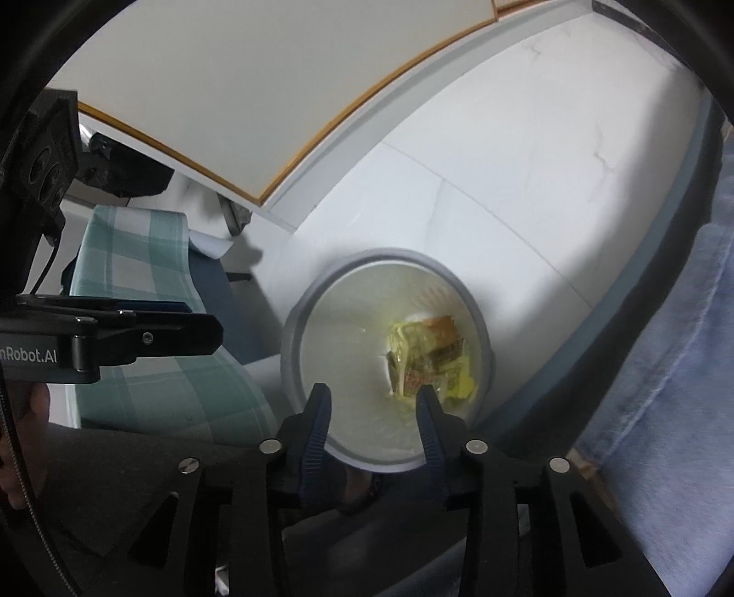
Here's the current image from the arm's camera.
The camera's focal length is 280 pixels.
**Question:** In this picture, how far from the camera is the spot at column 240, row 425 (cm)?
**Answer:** 27.4

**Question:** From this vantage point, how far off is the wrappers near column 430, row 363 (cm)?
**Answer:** 39.9

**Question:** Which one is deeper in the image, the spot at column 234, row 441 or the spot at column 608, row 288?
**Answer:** spot at column 608, row 288

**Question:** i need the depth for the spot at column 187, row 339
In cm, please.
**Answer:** 9.9

